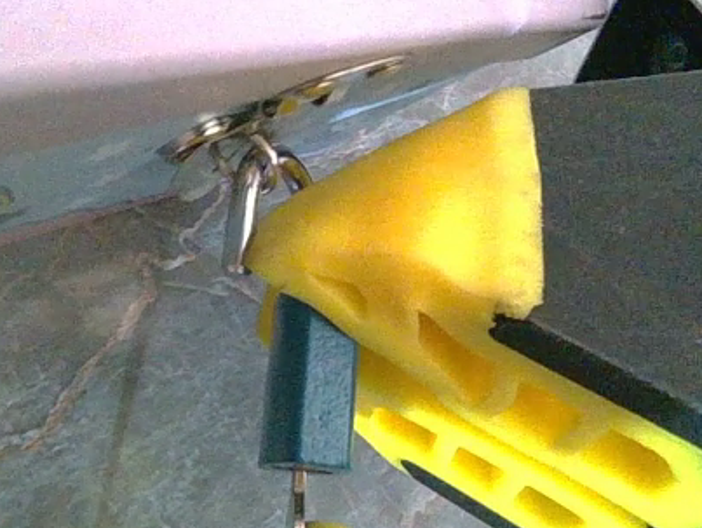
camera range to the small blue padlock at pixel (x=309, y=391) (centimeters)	8
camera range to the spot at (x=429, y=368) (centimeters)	8
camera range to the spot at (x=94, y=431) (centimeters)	11
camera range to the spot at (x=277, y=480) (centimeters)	14
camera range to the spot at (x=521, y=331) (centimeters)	7
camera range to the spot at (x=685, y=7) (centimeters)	14
